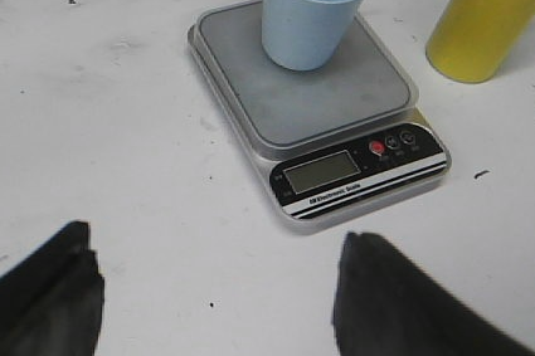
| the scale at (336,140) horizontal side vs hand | right |
